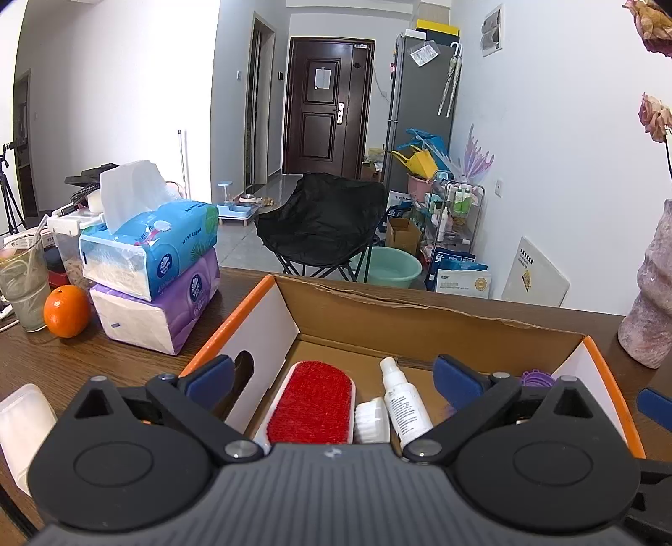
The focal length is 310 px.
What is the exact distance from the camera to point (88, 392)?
0.226ft

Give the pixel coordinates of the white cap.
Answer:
(370, 415)

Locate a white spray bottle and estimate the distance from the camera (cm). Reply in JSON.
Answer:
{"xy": [402, 398], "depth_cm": 23.0}

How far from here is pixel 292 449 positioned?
2.30 inches

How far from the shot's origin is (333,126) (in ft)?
13.31

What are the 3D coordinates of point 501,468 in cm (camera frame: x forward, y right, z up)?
(4.8, 3.3, -3.8)

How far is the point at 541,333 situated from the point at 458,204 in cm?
152.9

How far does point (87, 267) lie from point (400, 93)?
9.076 feet

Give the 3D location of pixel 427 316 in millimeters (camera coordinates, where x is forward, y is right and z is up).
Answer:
(276, 85, -33)

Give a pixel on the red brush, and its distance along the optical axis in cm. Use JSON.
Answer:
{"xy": [313, 400], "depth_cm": 19.7}

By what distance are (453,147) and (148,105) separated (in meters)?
2.66

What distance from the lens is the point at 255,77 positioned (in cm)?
293.3

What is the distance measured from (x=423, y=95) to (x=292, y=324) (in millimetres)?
2728

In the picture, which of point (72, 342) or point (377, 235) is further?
point (377, 235)

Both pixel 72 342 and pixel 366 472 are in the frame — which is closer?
pixel 366 472

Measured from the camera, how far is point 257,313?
0.26 meters

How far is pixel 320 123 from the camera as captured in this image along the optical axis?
4.05 metres

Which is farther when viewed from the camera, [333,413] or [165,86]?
[165,86]

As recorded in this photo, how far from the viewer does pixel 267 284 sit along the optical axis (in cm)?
28.0

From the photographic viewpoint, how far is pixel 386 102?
3.81m

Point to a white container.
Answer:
(21, 424)
